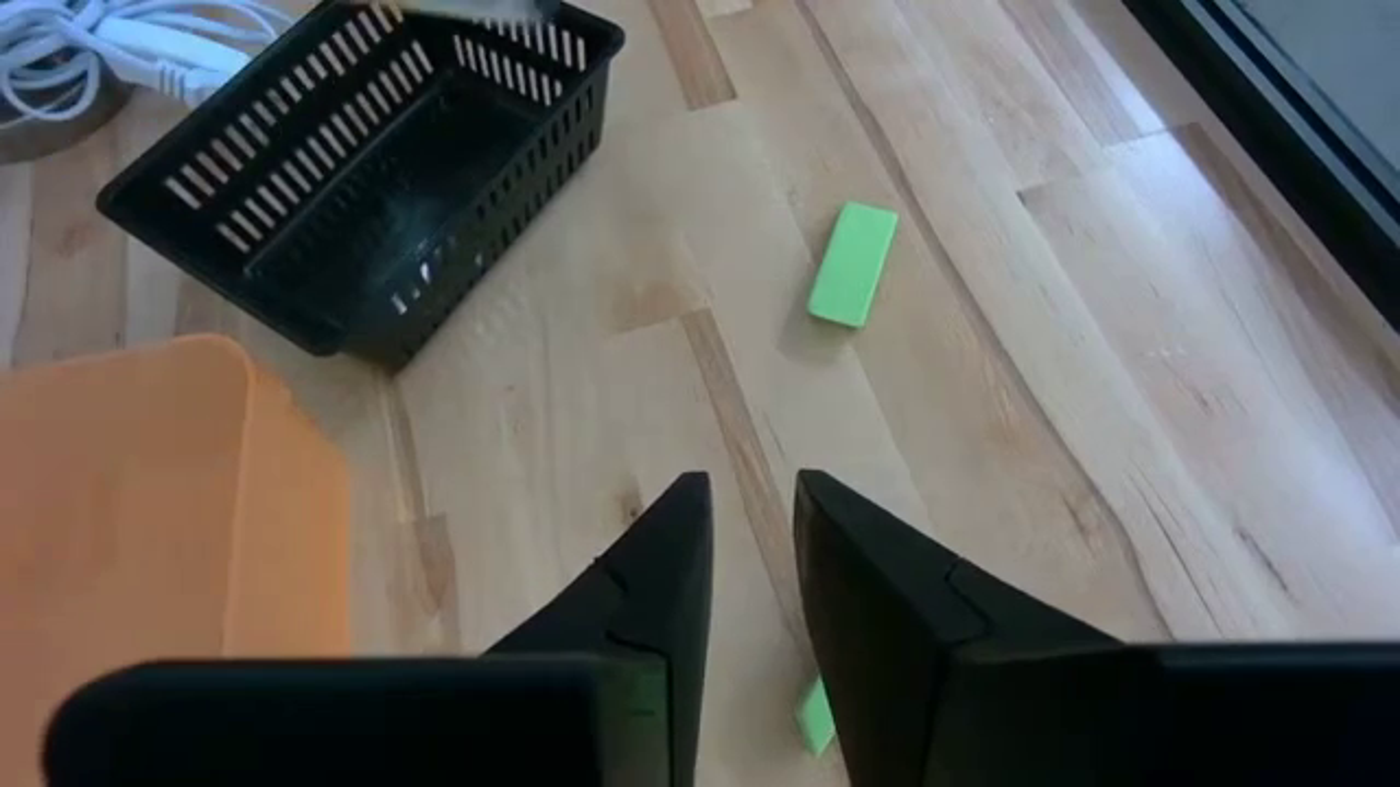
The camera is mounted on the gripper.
**How wide does the hand have to open to take the green block at (862, 237)? I need it in centimetres.**
2.1 cm

